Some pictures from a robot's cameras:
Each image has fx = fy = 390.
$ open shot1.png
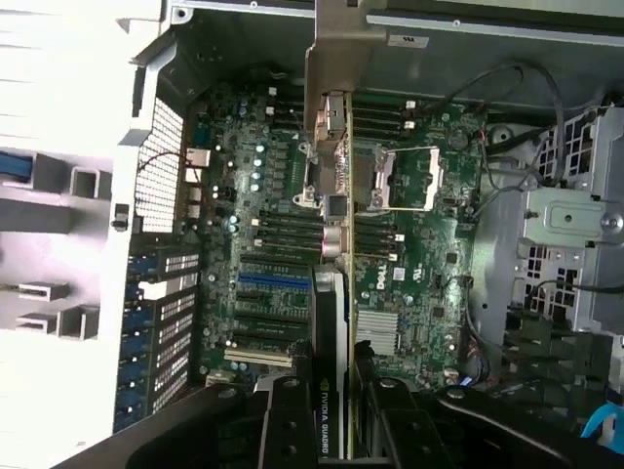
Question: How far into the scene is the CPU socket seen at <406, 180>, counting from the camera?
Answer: 41.0 centimetres

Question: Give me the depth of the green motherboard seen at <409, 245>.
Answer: 41.1 centimetres

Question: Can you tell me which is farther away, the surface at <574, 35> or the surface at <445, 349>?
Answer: the surface at <445, 349>

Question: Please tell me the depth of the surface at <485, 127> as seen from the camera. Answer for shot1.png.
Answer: 41.0 centimetres

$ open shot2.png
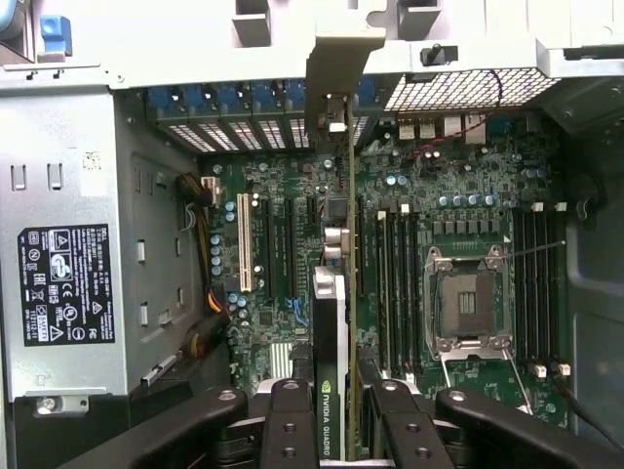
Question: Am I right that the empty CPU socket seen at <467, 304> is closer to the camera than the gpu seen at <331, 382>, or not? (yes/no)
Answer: no

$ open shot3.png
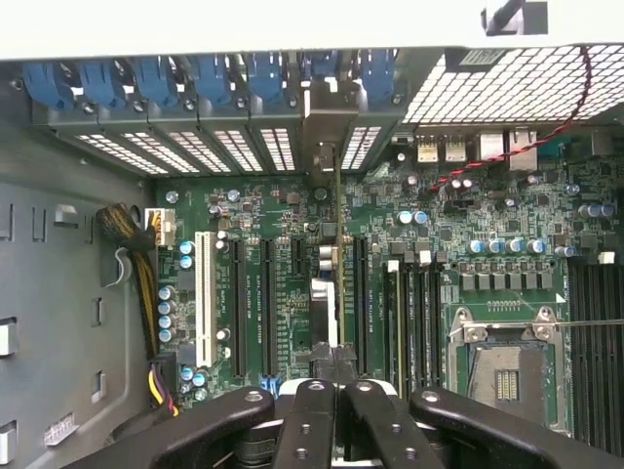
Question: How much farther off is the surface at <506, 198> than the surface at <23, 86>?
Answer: 10.9 centimetres

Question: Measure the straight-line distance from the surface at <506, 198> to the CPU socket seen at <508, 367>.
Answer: 11.4 centimetres

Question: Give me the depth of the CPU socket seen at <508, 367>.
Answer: 25.4 centimetres

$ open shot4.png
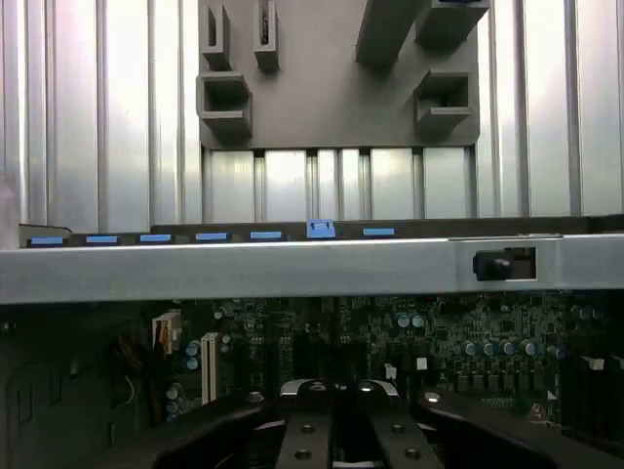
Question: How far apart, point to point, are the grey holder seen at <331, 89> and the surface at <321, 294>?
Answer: 21.4 centimetres

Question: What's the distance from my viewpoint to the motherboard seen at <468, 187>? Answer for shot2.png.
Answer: 34.9 centimetres

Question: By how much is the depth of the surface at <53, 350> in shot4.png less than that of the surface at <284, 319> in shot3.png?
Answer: 9.2 centimetres

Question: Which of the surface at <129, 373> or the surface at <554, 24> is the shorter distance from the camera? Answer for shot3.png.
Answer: the surface at <554, 24>

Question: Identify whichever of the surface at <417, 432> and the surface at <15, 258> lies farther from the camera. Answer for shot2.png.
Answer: the surface at <15, 258>

